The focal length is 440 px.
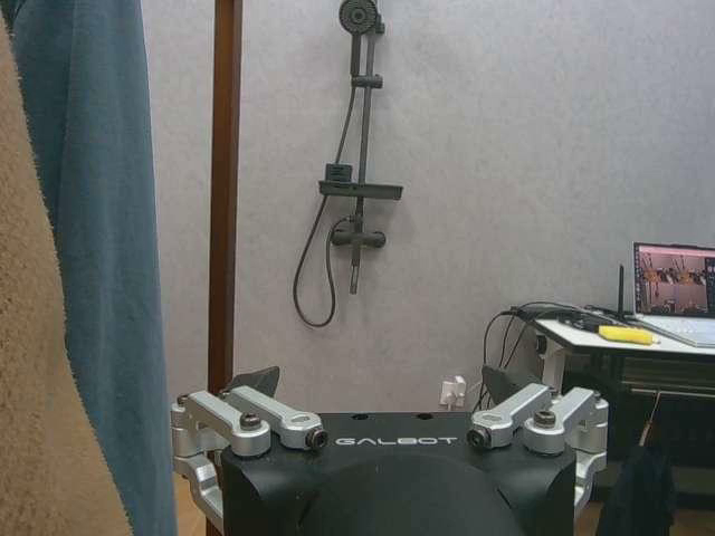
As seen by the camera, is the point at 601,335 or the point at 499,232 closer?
the point at 601,335

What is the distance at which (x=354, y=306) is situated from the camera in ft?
5.26

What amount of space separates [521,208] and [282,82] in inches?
37.31

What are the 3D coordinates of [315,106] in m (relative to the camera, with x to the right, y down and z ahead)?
(-0.154, -0.584, 1.526)

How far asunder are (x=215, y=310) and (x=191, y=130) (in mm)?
985

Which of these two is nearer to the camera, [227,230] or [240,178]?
[227,230]

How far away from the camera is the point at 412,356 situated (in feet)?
5.31

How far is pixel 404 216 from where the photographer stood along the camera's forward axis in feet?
5.13

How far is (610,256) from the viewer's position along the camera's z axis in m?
1.56

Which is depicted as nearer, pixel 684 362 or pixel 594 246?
pixel 684 362

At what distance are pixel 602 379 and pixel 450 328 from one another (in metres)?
0.54

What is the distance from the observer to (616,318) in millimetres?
1332

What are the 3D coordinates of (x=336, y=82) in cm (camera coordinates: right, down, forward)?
(-8.0, -66.5, 151.6)

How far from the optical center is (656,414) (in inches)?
44.59

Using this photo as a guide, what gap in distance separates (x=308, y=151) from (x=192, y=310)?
721 mm

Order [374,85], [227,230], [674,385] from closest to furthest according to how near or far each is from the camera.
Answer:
[227,230] < [674,385] < [374,85]

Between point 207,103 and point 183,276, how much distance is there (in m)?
0.62

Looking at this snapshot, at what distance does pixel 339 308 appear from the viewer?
5.265 ft

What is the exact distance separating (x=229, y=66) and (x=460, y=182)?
972 millimetres

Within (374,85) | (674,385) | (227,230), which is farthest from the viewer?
(374,85)

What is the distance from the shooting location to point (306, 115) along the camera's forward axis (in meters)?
1.53

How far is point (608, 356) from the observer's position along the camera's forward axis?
3.854ft

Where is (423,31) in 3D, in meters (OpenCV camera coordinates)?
(0.219, -0.829, 1.491)
